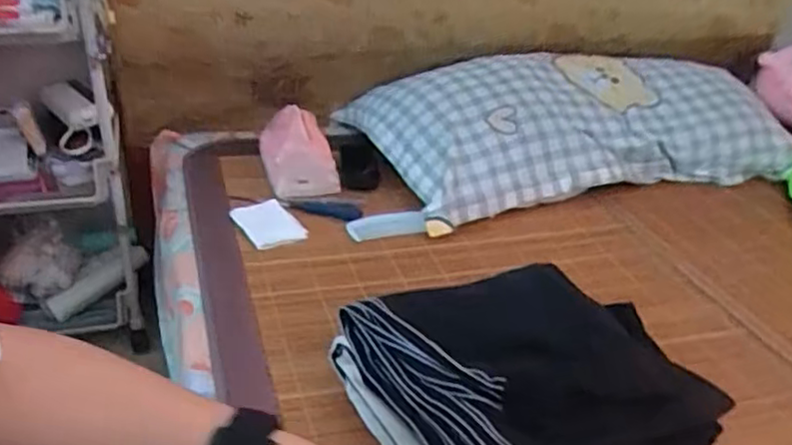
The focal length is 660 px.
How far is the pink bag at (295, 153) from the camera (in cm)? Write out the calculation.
Edge pixels: (285, 106), (314, 198)
True size ≈ 13.8 cm
Size in pixels = sqrt((314 - 285)^2 + (198 - 106)^2) = 96 px
Distance = focal length * true size / size in pixels = 660 * 13.8 / 96 = 94.9 cm
